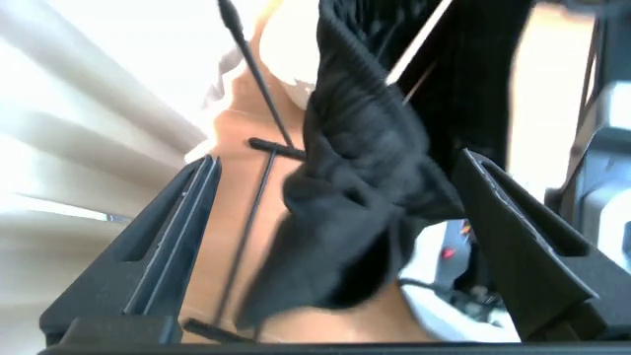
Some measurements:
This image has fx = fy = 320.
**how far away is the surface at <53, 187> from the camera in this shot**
Approx. 30.9 inches

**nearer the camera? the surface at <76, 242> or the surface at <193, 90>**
The surface at <76, 242>

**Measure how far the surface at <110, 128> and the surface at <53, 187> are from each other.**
Approx. 9.0 inches

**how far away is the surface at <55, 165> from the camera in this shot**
Approx. 30.7 inches

